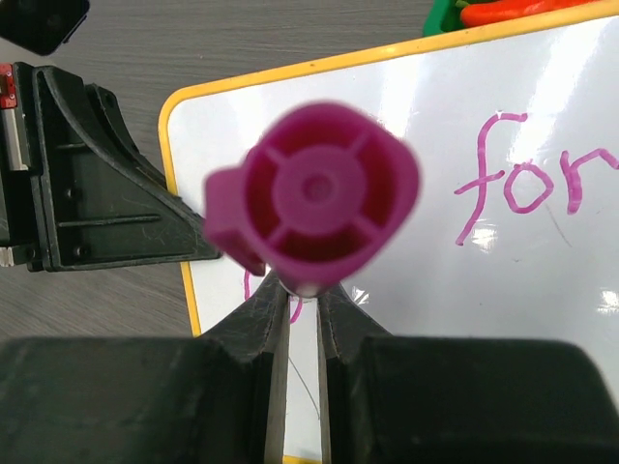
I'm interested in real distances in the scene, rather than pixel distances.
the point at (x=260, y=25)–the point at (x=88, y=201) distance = 30 centimetres
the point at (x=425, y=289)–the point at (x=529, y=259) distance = 4 centimetres
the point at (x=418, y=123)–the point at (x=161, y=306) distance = 25 centimetres
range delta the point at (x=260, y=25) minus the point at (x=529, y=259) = 25 centimetres
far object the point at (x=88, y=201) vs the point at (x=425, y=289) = The point at (x=88, y=201)
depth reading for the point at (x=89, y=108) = 20 centimetres
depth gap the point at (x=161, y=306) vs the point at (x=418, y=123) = 16 centimetres
